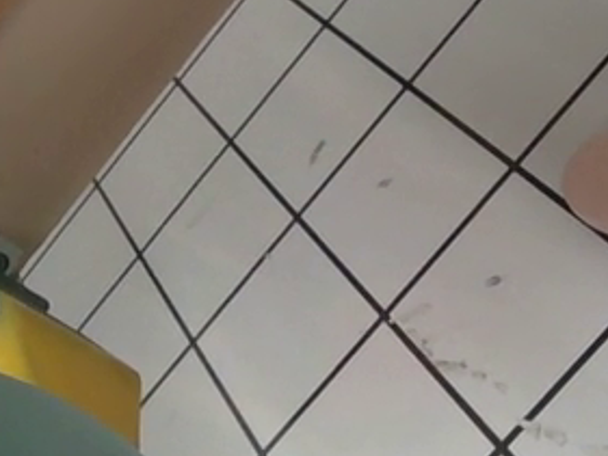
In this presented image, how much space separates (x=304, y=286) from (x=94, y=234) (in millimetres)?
225

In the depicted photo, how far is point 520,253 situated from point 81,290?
34.7 cm

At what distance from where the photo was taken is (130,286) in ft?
1.933

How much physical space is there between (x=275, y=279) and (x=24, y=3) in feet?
1.033

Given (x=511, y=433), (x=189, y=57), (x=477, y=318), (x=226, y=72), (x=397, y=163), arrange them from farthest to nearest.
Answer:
(x=189, y=57)
(x=226, y=72)
(x=397, y=163)
(x=477, y=318)
(x=511, y=433)

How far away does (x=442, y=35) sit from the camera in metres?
0.495

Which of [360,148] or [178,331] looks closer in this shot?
[360,148]

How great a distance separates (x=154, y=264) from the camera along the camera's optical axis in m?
0.582

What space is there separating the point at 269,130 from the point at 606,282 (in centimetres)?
26.4

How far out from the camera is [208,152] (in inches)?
23.45

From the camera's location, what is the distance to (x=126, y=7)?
0.689m

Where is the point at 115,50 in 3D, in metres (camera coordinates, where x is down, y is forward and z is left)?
(-0.139, 0.700, 0.148)

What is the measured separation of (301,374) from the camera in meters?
0.457

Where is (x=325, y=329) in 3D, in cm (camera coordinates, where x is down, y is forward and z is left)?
(5.5, 46.0, -1.2)

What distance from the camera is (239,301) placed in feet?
1.685

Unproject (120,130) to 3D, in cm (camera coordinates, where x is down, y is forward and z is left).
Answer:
(-7.5, 68.3, 14.2)

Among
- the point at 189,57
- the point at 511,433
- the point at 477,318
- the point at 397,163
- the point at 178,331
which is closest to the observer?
the point at 511,433

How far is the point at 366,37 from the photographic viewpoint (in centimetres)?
53.9

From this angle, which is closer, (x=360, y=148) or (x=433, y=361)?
(x=433, y=361)

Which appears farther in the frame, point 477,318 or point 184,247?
point 184,247

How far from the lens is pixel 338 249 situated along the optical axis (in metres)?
0.478

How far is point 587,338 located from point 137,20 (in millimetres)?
470

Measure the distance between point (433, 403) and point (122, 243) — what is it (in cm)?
29.9
